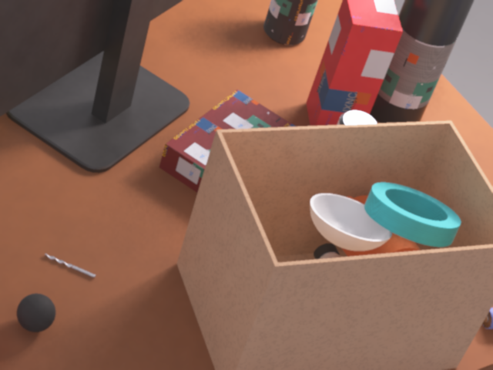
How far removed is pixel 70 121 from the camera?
159.8 cm

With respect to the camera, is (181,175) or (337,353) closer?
(337,353)

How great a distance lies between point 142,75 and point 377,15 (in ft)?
1.116

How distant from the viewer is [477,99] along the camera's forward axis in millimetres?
2951

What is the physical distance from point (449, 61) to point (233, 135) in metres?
1.802

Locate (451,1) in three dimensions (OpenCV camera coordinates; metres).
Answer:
(0.274, -0.245, 1.618)

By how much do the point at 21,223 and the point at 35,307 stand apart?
0.168 meters

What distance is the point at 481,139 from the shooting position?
1.801 meters

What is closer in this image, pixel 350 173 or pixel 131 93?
pixel 350 173

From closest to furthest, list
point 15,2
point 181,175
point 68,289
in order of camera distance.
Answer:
point 15,2 < point 68,289 < point 181,175

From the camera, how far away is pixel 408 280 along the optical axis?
1.293 metres

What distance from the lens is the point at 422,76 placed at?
5.595 ft

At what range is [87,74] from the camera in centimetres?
167.6

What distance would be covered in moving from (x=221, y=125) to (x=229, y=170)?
1.052 feet

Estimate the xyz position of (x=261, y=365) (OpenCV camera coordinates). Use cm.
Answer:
(1.6, 19.7, 132.3)

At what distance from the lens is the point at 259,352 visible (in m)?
1.303

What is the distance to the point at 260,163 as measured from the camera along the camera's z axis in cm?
138.4

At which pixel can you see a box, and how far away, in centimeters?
(354, 60), 162.4 centimeters
